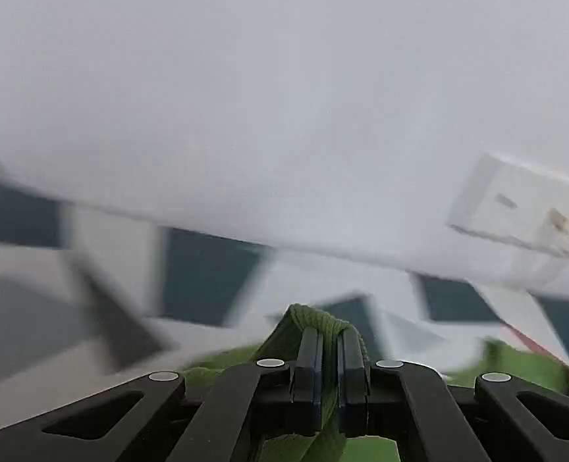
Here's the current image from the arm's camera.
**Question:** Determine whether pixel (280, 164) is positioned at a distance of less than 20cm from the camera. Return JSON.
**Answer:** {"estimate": false}

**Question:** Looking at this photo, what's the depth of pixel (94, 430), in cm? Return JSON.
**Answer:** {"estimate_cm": 8.3}

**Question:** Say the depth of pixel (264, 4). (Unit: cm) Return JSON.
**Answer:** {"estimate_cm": 30.8}

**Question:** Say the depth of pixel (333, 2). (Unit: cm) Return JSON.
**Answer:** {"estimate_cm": 30.6}

